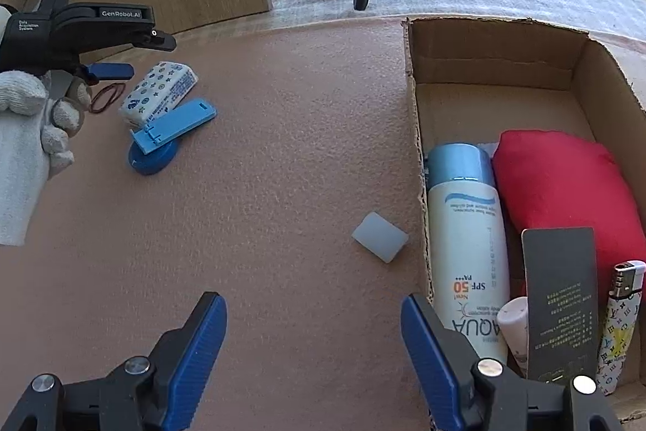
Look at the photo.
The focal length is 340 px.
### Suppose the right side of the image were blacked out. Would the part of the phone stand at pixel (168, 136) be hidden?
no

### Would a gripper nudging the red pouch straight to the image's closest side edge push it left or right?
right

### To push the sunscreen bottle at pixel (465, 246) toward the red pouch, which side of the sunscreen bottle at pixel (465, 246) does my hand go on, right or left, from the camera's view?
left

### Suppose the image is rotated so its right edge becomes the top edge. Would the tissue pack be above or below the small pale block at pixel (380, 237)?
below

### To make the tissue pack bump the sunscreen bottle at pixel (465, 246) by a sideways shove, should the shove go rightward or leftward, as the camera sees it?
rightward

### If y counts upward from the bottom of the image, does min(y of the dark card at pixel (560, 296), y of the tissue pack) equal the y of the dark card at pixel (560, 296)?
yes

